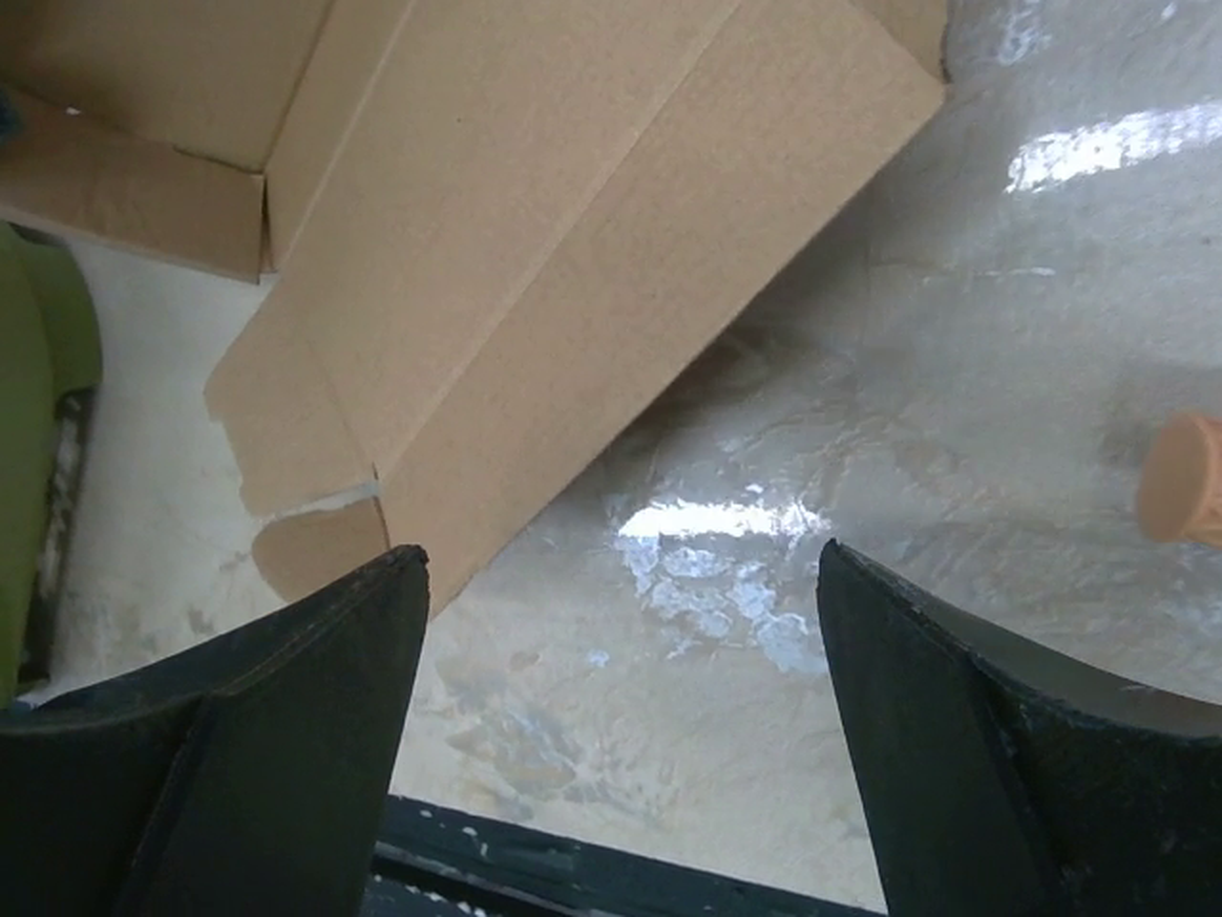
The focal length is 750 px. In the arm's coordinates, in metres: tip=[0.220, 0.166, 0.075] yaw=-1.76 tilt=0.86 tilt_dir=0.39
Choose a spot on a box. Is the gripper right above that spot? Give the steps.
Box: pixel (510, 205)
Spot straight below the gripper: (752, 498)
Error right in the image ≈ -0.046 m
Error up in the image ≈ 0.075 m
Image right, in the arm's axes = (cos(yaw), sin(yaw)) = (cos(-1.76), sin(-1.76)) = (-0.188, -0.982)
Image up, in the arm's axes = (-sin(yaw), cos(yaw)) = (0.982, -0.188)
Move = error right × image right + error up × image up = -0.046 × (-0.188, -0.982) + 0.075 × (0.982, -0.188) = (0.082, 0.031) m
Goal = tip + move = (0.220, 0.166) + (0.082, 0.031) = (0.302, 0.197) m
Distance to move = √(0.082² + 0.031²) = 0.088 m
Lined up (within 0.02 m)? 0.088 ≥ 0.02, so no
